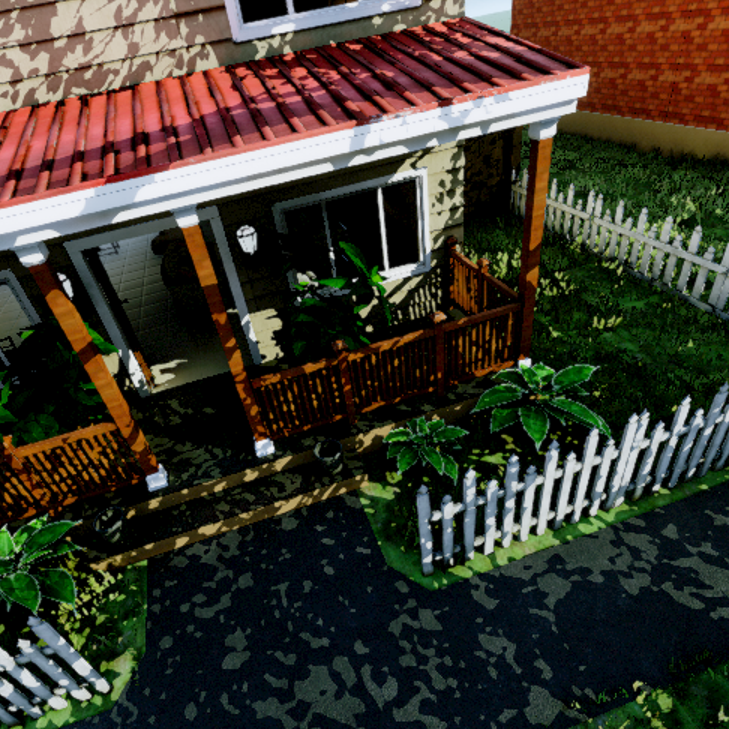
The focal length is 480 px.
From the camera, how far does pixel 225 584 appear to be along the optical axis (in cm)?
451

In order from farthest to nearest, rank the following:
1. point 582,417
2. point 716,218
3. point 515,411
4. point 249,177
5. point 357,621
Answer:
1. point 716,218
2. point 515,411
3. point 582,417
4. point 357,621
5. point 249,177

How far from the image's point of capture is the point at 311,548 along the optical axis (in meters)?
4.74

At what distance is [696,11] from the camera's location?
11.3m

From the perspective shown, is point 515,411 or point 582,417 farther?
point 515,411

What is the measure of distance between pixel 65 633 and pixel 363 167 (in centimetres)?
587

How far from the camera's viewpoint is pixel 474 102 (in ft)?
12.7

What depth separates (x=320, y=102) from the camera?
401 cm

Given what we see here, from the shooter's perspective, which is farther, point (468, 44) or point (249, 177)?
point (468, 44)

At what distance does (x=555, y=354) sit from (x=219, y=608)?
522 centimetres

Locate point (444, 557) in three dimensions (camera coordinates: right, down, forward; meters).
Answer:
(0.71, 1.75, 4.37)

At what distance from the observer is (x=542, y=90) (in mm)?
4016

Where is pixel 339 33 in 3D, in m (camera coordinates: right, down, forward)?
(-0.28, -3.42, 5.07)

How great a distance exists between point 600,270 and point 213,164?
7.15 m

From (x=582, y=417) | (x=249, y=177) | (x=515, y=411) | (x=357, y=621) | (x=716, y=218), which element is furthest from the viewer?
(x=716, y=218)

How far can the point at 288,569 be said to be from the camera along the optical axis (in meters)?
4.59

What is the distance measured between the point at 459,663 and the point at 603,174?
12.4m

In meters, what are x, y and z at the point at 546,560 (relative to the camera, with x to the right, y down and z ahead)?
(1.65, 1.79, 4.47)

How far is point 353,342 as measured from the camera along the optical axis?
5.29 meters

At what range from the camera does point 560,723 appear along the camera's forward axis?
3.45m

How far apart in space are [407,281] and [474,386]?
193 centimetres

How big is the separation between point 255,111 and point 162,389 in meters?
4.05
